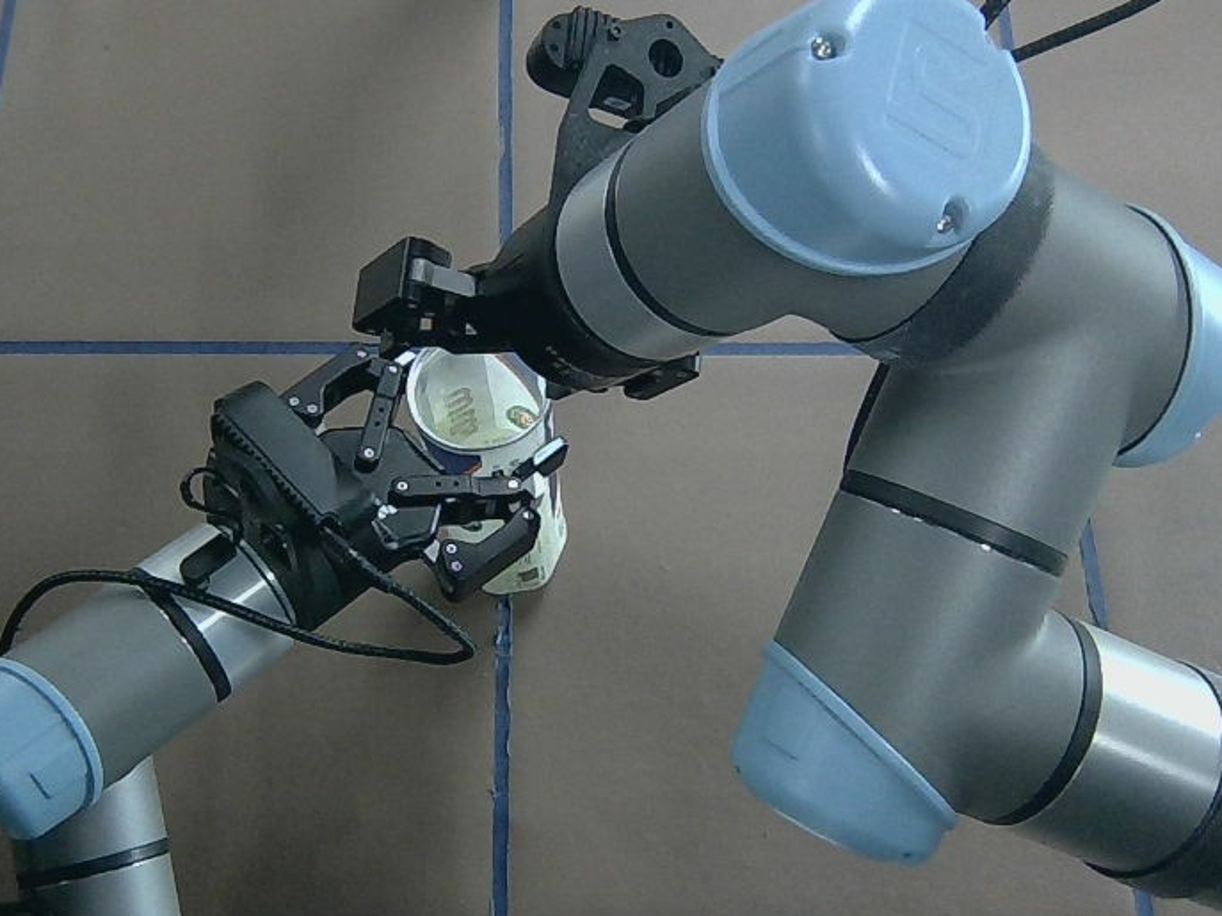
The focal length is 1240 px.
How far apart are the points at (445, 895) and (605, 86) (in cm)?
50.5
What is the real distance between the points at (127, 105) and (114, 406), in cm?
25.5
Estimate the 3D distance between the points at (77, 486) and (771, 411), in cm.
48.7
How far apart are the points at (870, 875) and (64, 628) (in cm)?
50.2
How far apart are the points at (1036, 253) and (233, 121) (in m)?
0.754
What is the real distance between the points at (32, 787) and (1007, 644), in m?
0.389
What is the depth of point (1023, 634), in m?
0.384
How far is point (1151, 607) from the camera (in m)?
0.829
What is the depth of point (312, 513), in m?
0.528
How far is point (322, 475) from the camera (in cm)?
53.3
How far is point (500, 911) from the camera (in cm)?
76.3
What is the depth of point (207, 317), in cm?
90.1
